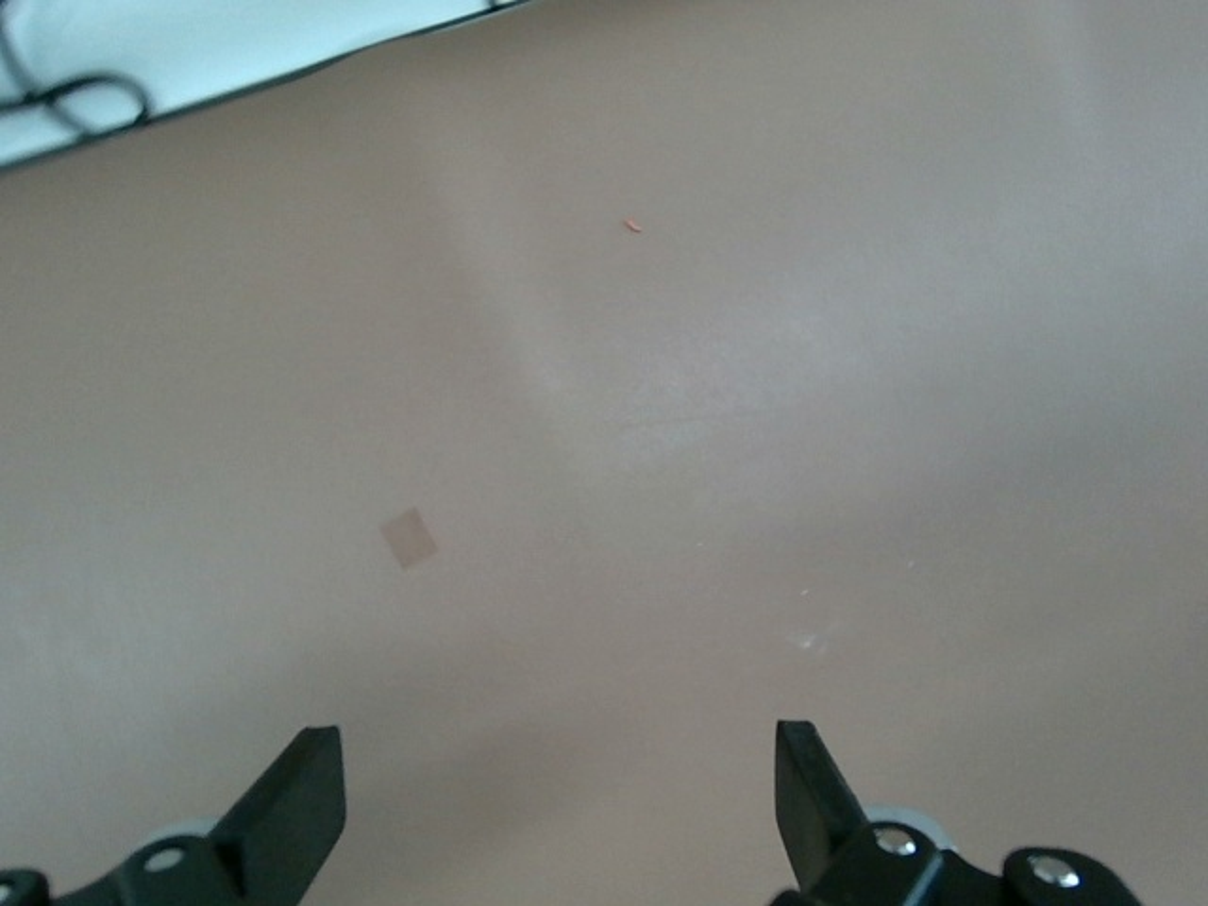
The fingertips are 26.8 centimetres off the work surface.
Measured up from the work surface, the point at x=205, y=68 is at 3.7 centimetres.
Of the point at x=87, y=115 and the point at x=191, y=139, the point at x=191, y=139 is lower.
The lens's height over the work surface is 43.6 centimetres.
